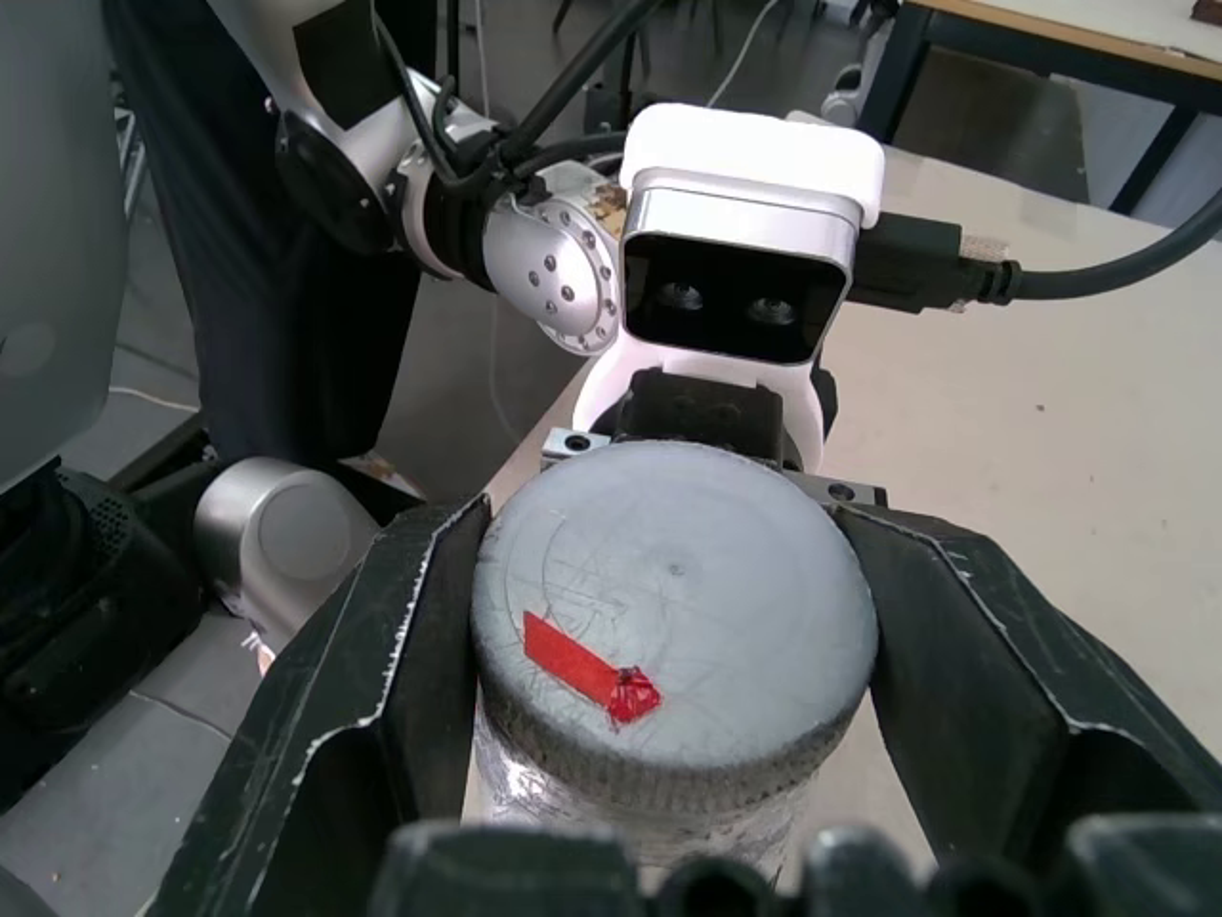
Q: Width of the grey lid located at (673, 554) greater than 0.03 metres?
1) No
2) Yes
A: 2) Yes
